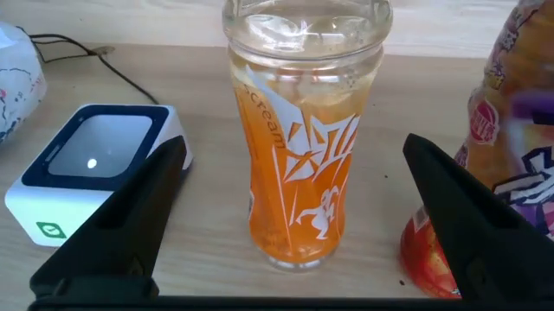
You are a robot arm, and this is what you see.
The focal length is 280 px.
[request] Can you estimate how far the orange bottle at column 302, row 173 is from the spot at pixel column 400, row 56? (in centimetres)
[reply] 42.2
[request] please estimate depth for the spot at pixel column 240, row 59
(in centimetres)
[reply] 10.3
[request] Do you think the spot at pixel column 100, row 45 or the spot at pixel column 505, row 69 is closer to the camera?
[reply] spot at pixel column 505, row 69
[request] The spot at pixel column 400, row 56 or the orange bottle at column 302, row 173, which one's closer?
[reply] orange bottle at column 302, row 173
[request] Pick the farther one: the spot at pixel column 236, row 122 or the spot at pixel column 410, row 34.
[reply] spot at pixel column 410, row 34
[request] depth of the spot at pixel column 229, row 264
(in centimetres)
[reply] 21.3
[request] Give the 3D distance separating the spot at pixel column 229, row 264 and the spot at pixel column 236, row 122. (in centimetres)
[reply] 18.4
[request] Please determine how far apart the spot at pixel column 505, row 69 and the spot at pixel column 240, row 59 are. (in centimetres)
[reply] 10.5
